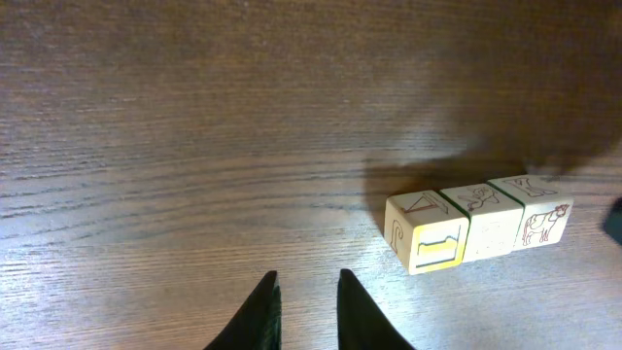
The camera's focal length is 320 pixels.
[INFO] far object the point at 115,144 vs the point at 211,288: point at 211,288
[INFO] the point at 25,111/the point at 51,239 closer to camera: point at 25,111
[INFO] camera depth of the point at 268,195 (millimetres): 160
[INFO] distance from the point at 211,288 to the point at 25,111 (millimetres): 117
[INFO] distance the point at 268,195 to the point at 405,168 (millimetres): 75
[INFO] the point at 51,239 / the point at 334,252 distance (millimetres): 140
